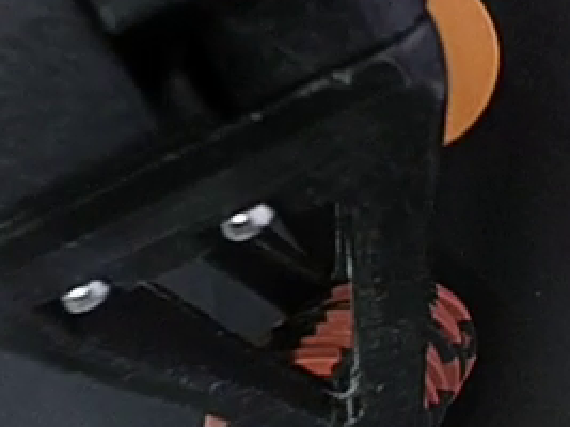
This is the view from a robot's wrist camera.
<question>Say which is nearer to the lens: the surface at <274, 270> or the surface at <118, 402>.</question>
<answer>the surface at <274, 270></answer>
<question>Quick one: depth of the surface at <526, 385>, in centimeters?</question>
<answer>15.2 cm</answer>
<question>The surface at <415, 167> is how far from the surface at <496, 308>, in centimeters?</question>
<answer>9.1 cm</answer>
<question>Could you work out the distance between the surface at <208, 372> and the surface at <526, 385>, in centimeters?</question>
<answer>8.4 cm</answer>
<question>Which is nearer to the camera, would you say: the surface at <208, 372> or the surface at <255, 101>?</question>
<answer>the surface at <255, 101></answer>
